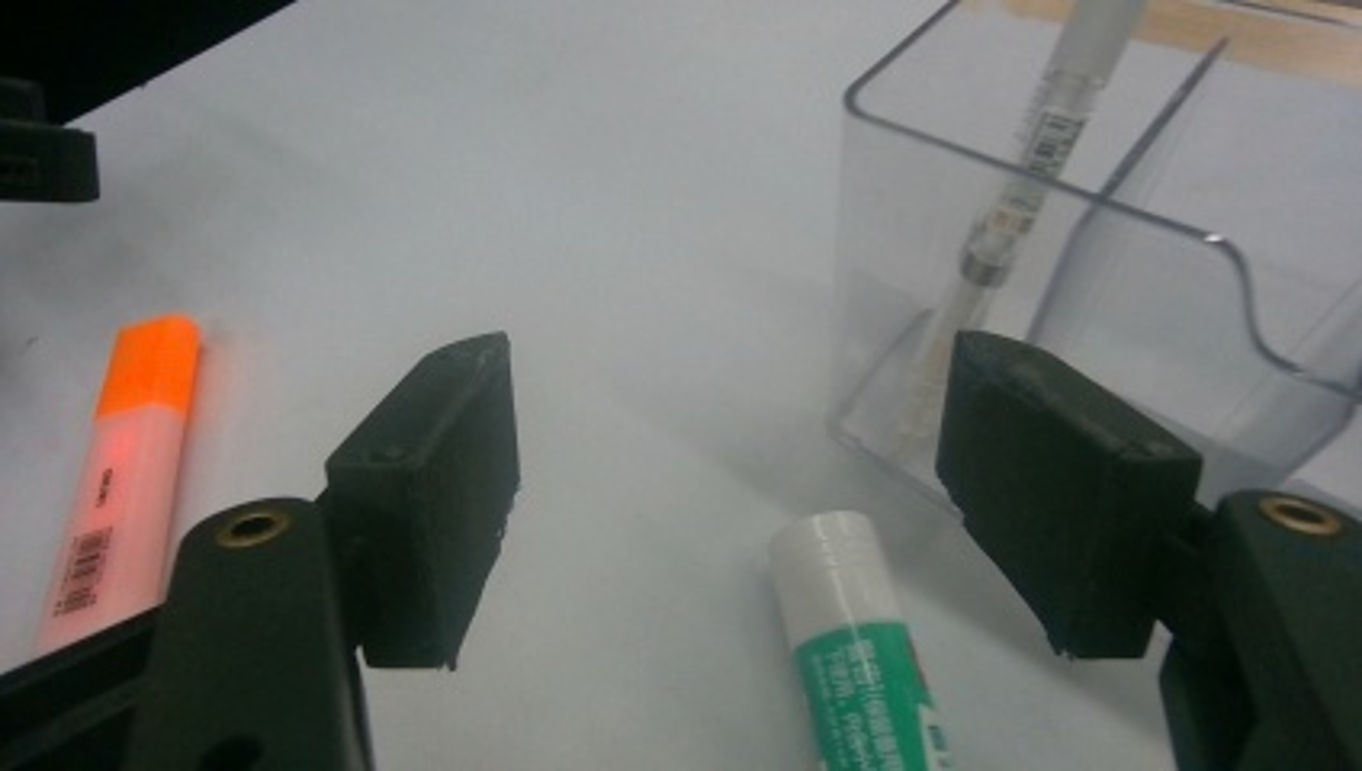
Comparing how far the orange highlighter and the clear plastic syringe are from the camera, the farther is the orange highlighter.
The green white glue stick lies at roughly 132 millimeters from the camera.
